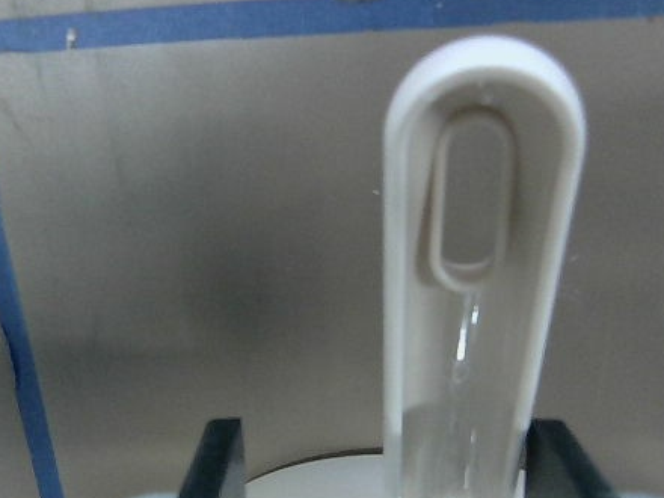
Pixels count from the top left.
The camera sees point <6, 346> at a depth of 24.1 centimeters.
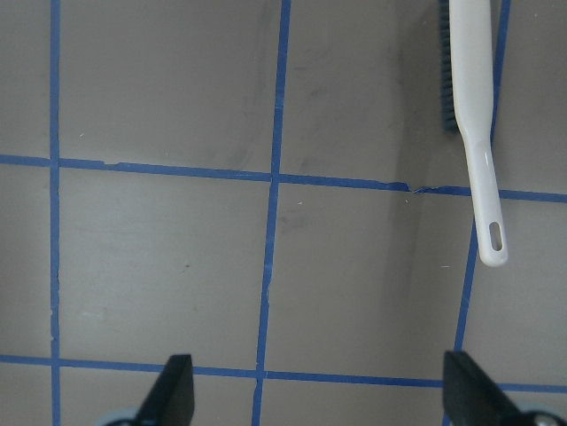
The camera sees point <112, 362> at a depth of 49.4 centimeters.
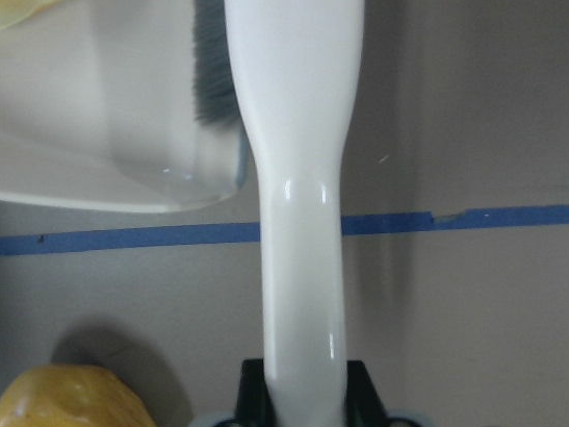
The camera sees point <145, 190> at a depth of 21.5 centimeters.
